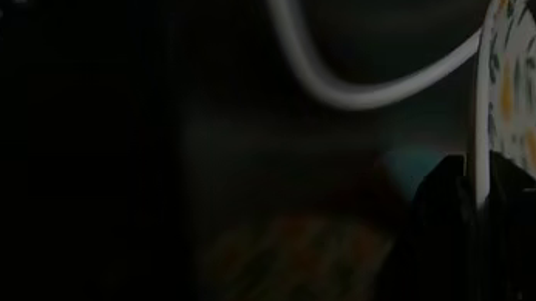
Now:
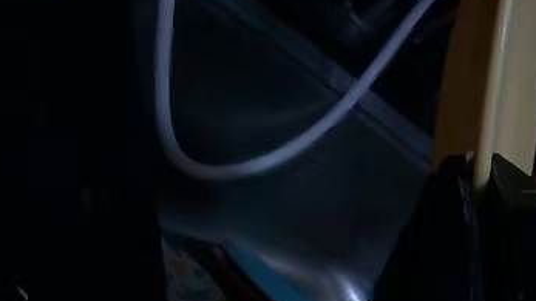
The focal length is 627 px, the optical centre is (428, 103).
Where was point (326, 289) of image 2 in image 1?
hidden
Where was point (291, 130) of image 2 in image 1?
[462, 30]
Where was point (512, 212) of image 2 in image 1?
on the gripper
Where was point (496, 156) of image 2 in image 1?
on the gripper
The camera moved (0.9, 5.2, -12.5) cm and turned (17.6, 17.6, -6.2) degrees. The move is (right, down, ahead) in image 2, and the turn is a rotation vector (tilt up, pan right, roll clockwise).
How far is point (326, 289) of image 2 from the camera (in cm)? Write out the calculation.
Match in image 1: hidden, so can't triangulate
Estimated depth ≈ 63.9 cm
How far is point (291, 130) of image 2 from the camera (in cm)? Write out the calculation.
Match in image 1: (462, 30)
Lens distortion: small
With the camera's turn undone = (462, 30) rotated by (-17.6, -17.6, 6.2) degrees = (261, 220)
Parallax in y = 220 - 130 = 90 px
Pixels from centre = 220 - 103 = 117 px
Depth = (focal length × move down - pixels from centre × move ahead) / parallax = (627 × 5.2 - 117 × (-12.5)) / 90 = (3260.4 - (-1462.5)) / 90 = 4722.9 / 90 = 52.5 cm
